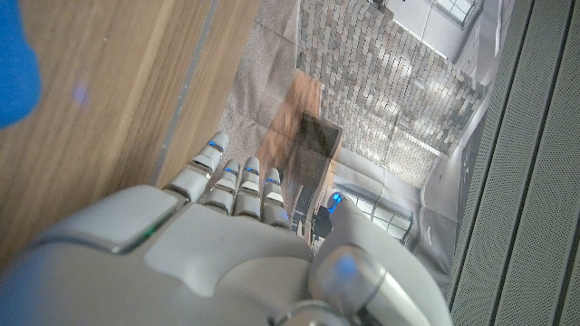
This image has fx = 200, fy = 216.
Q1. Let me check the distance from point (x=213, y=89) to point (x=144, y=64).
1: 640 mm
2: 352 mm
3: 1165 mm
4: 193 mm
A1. 4: 193 mm

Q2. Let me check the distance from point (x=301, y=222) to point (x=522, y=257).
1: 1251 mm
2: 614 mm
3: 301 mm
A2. 1: 1251 mm

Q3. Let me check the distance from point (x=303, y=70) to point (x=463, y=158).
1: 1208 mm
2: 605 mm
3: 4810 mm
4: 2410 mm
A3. 2: 605 mm

